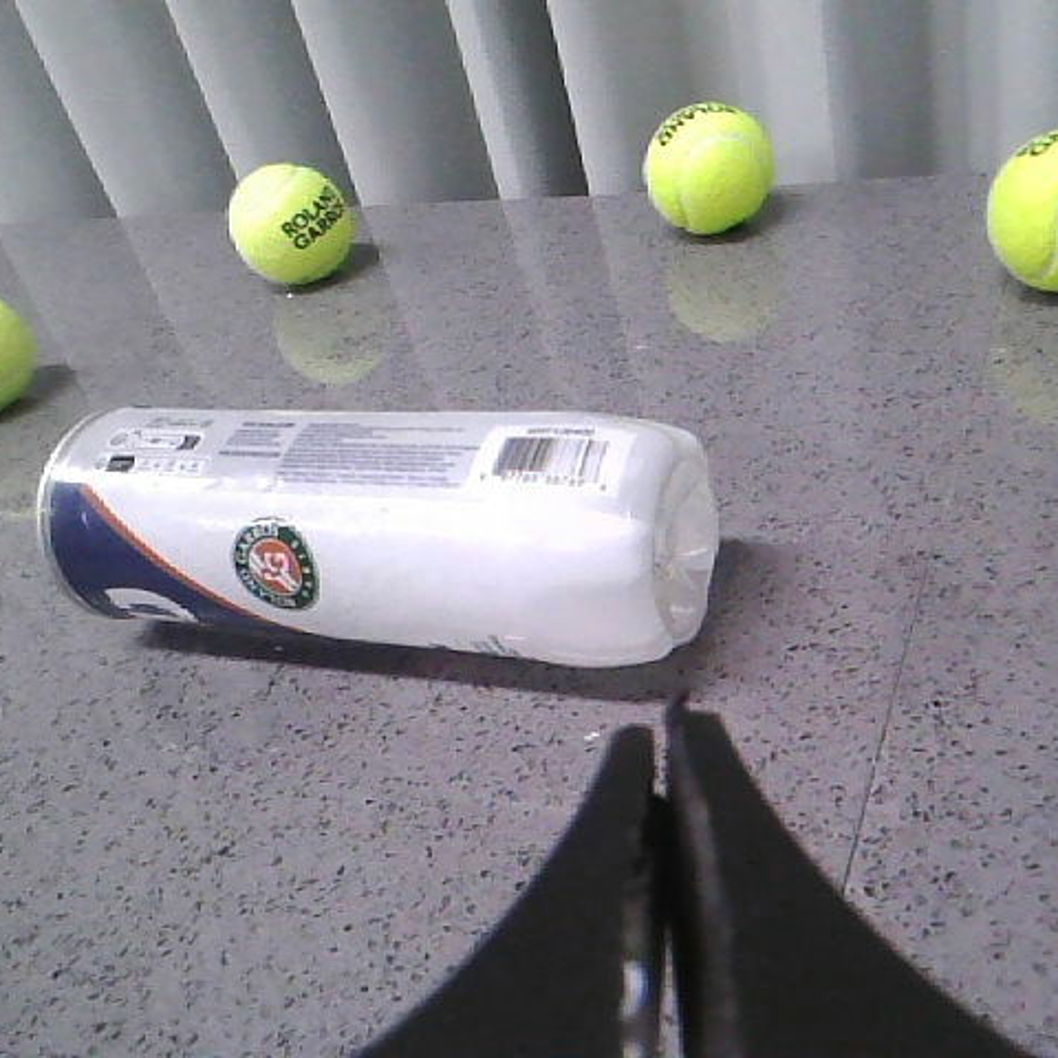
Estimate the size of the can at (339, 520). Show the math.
Real size: about 21.6 cm
Edges: (38, 497), (714, 549)
Size in pixels = sqrt((714 - 38)^2 + (549 - 497)^2) = 678 px
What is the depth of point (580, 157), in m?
0.717
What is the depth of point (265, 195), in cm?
60.4
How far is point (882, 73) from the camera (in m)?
0.613
